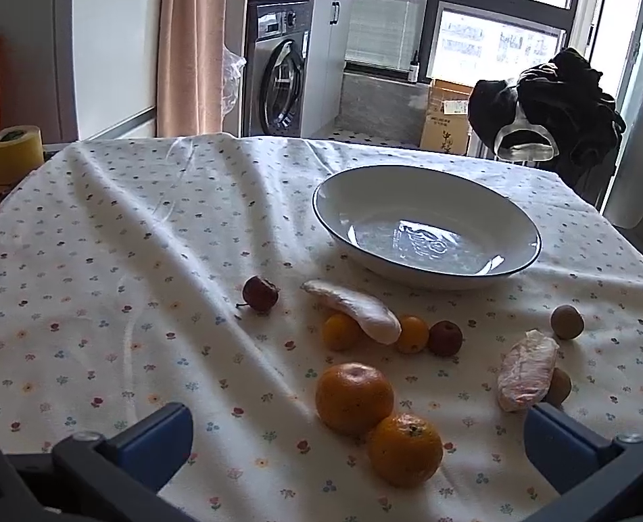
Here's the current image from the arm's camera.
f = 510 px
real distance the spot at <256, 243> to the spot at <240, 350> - 5.7 inches
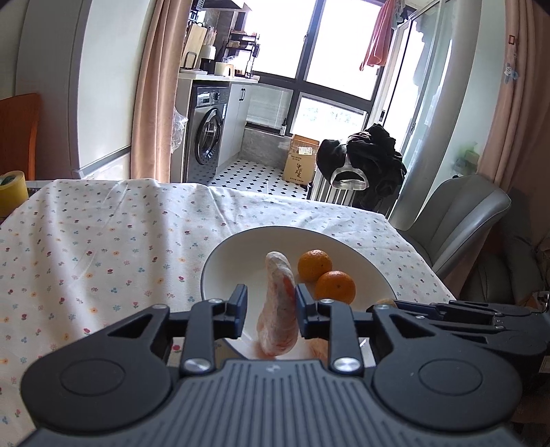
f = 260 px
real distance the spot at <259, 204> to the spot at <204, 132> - 57.4 inches
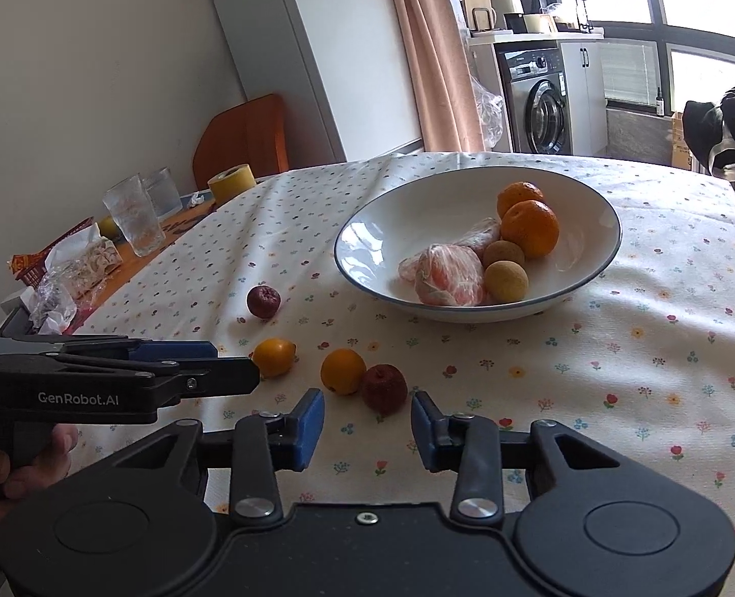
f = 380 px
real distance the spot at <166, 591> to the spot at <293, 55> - 47.6 inches
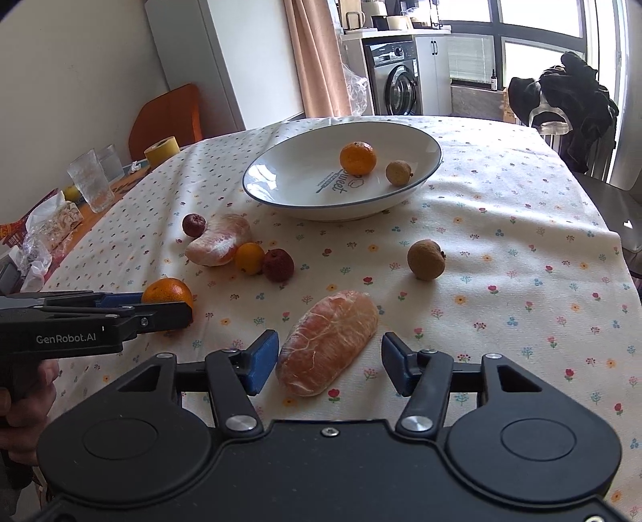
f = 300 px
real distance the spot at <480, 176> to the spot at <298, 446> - 12.6 inches
